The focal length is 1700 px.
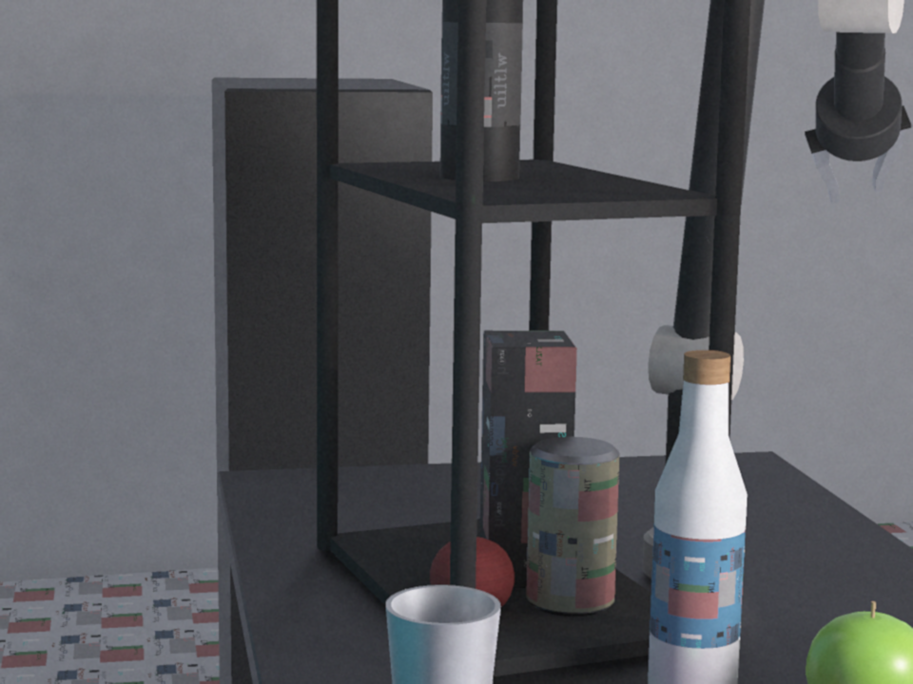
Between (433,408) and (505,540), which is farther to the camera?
(433,408)

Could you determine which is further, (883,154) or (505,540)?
(883,154)

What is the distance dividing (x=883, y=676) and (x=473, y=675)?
0.271m

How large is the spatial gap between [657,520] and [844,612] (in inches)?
10.23

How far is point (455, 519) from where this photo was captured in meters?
1.127

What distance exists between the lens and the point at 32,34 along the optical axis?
333.3cm

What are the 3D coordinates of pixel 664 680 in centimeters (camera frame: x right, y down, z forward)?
(13.8, 22.5, 112.8)

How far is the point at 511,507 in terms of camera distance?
1.295 meters

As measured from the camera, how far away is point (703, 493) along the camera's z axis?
43.12 inches

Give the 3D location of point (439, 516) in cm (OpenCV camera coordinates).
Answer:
(-1.5, 15.7, 152.9)

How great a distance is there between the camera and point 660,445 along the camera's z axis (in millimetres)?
3840

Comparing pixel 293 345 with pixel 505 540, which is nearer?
pixel 505 540

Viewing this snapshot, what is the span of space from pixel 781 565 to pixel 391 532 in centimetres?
32.8

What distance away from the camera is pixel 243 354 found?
2.445 m

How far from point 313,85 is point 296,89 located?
0.096 meters

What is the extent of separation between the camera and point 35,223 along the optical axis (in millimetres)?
3404

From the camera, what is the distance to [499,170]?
1251 millimetres
